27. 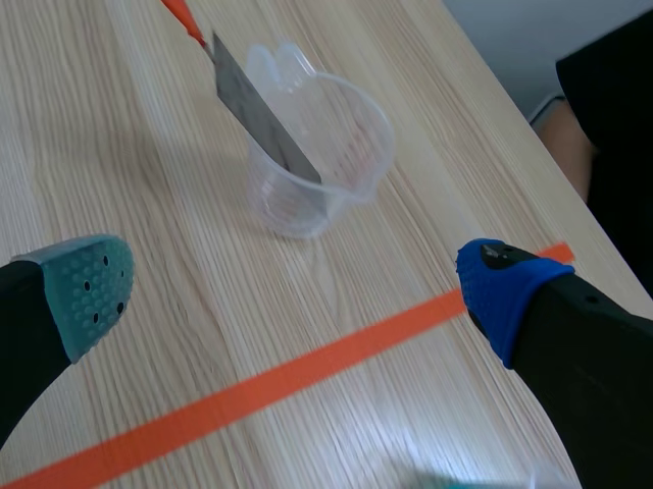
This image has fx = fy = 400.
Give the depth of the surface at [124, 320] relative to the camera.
The depth is 0.240 metres.
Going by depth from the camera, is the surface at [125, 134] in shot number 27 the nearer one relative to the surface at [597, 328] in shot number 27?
no
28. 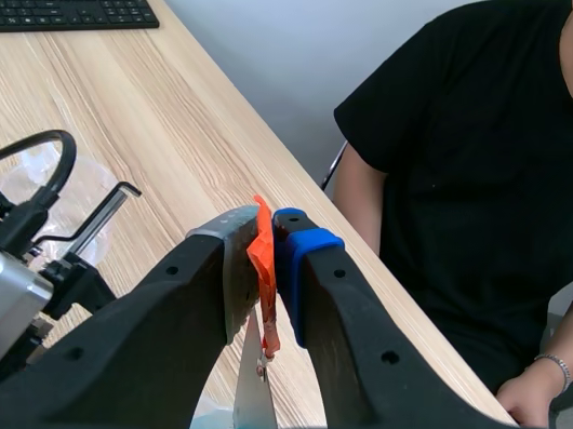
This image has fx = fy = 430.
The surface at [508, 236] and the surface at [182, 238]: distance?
I get 0.447 metres.
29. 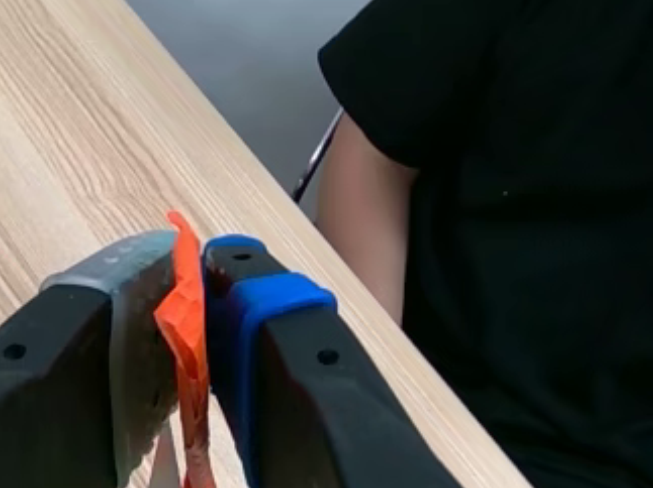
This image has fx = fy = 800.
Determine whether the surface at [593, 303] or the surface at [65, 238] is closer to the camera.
Closer: the surface at [65, 238]
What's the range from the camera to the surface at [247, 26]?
That's 0.935 metres.
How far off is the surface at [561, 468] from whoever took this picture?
It's roughly 0.687 metres from the lens.
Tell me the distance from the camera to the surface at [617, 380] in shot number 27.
About 0.066 metres.
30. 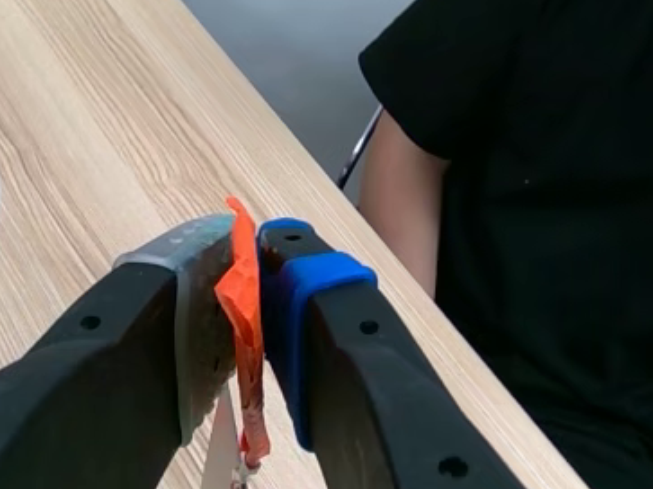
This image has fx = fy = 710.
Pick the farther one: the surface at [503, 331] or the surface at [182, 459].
I'd go with the surface at [503, 331].
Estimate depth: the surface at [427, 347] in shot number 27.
Somewhere near 0.296 metres.
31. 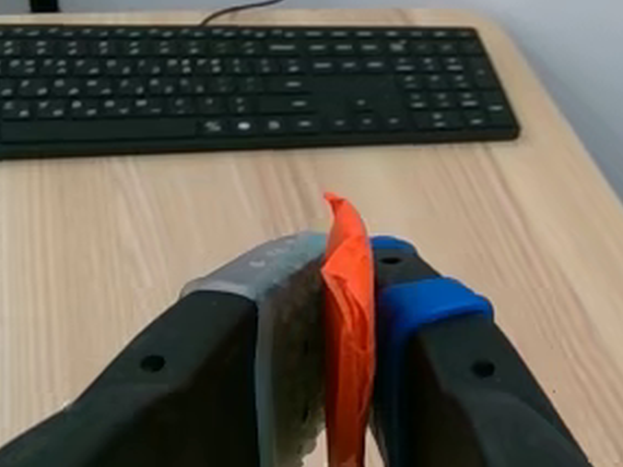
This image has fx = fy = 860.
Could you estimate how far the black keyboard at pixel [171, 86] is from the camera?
Depth: 0.563 metres.
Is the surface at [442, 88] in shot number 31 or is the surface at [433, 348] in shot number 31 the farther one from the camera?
The surface at [442, 88] in shot number 31, I'd say.
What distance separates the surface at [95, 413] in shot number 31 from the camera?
Its depth is about 0.080 metres.
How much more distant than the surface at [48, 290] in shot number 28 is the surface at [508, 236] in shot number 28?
That's about 0.398 metres.
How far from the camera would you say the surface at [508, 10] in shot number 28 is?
It's about 0.531 metres away.
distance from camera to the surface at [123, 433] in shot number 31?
Looks like 0.078 metres.
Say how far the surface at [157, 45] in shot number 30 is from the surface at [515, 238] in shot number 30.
My estimate is 0.368 metres.
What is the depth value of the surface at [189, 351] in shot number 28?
Maybe 0.090 metres.
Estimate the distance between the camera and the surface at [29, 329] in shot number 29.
Roughly 0.090 metres from the viewpoint.
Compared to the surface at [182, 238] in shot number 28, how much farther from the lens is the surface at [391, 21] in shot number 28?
Roughly 0.305 metres farther from the camera.
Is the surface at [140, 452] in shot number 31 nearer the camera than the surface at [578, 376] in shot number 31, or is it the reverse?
The surface at [140, 452] in shot number 31, I think.
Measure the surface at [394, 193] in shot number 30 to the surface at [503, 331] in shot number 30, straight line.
Best guess: 0.170 metres.
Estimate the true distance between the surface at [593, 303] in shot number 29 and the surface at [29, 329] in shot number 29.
The distance is about 0.601 metres.
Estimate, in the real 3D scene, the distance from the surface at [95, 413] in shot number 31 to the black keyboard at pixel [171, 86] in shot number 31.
About 0.500 metres apart.
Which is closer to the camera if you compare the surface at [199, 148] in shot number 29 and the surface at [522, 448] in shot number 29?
Going with the surface at [199, 148] in shot number 29.
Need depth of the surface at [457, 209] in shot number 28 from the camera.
0.611 metres from the camera.
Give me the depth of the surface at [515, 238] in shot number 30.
0.650 metres.
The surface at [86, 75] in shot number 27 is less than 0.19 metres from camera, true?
no
